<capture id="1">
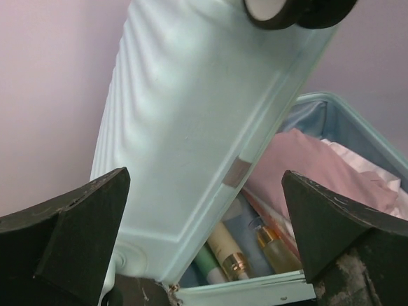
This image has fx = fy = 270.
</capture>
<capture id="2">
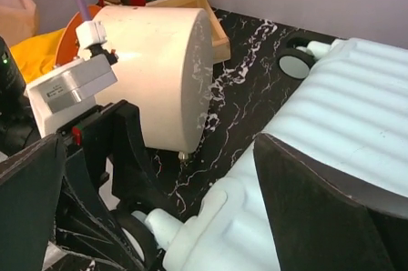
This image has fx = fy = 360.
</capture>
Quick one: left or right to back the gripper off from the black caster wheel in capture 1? left
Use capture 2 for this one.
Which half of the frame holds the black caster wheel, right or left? left
